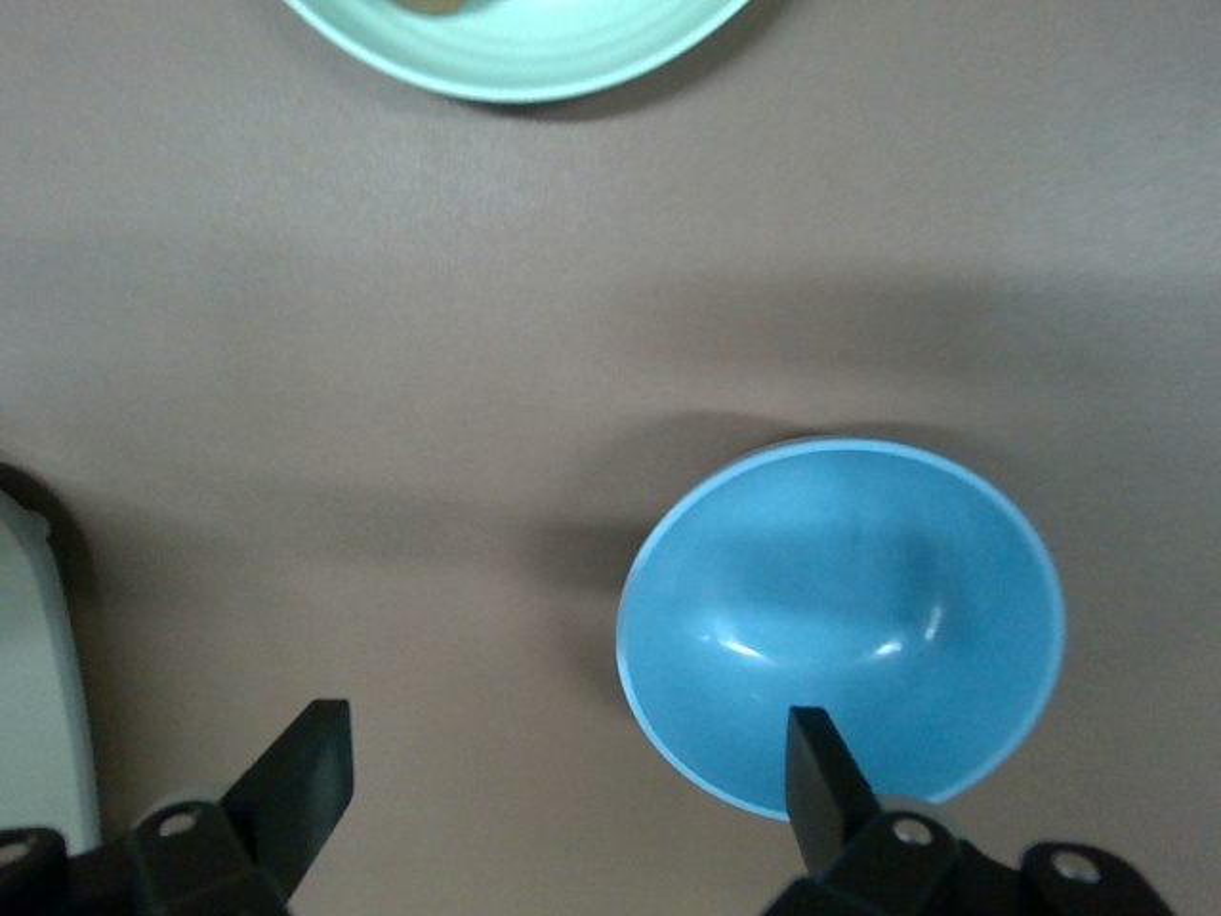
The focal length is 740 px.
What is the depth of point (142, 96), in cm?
25.4
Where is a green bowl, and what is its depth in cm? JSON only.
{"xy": [516, 52], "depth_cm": 23.2}
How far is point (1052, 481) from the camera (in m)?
0.26
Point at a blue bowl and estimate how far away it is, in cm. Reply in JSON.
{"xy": [853, 577], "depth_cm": 27.5}
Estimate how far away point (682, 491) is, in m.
0.28
